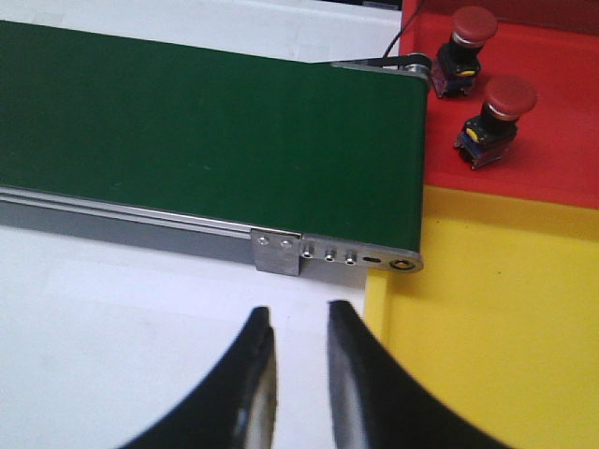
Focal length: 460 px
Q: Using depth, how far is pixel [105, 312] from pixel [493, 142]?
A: 32.8 centimetres
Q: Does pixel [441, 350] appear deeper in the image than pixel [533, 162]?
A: No
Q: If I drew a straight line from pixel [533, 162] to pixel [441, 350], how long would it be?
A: 19.5 centimetres
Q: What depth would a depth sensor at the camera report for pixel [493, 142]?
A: 37.2 centimetres
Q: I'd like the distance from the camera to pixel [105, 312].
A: 34.4 centimetres
